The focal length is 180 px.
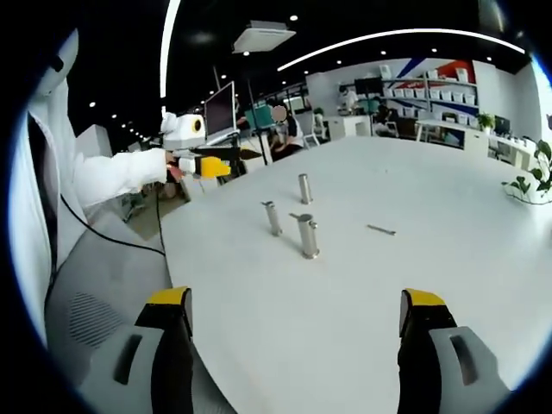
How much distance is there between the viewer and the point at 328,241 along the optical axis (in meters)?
0.278

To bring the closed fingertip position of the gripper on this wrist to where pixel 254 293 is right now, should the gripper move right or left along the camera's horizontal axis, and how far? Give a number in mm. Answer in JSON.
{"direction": "left", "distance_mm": 47}

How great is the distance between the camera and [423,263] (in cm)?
18.9

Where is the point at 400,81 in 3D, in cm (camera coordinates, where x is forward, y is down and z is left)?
(337.5, -361.1, -317.6)

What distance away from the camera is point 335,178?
0.495 metres

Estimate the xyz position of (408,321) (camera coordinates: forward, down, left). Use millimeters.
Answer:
(65, 56, -62)

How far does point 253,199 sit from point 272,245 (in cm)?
21.3

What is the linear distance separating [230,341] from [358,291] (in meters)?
0.159

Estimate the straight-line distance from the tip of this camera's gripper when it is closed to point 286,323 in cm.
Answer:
7.8

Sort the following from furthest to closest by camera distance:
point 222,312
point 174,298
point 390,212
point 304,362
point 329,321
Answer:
point 390,212 → point 222,312 → point 329,321 → point 304,362 → point 174,298

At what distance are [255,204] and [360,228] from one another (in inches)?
10.26

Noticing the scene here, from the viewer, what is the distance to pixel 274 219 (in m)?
0.305

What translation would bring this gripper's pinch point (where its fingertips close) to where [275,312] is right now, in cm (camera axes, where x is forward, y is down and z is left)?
(6.2, 5.6, 1.7)

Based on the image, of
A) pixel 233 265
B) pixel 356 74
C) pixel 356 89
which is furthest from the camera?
pixel 356 74

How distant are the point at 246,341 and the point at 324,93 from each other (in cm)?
625.0

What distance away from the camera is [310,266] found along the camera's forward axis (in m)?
0.241

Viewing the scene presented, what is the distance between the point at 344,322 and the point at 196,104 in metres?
5.464

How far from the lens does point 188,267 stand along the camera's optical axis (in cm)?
28.2

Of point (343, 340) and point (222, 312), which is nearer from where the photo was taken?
point (343, 340)

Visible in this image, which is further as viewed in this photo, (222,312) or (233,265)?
(233,265)

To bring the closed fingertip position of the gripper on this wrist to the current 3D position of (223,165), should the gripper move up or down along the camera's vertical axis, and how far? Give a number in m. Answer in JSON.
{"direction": "up", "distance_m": 0.134}

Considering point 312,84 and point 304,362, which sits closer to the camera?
point 304,362

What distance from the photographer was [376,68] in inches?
143.57

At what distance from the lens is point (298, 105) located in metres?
5.094

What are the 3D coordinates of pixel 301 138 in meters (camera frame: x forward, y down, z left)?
(2.502, -1.050, -0.212)

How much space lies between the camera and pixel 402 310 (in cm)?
8.0

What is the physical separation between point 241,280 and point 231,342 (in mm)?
96
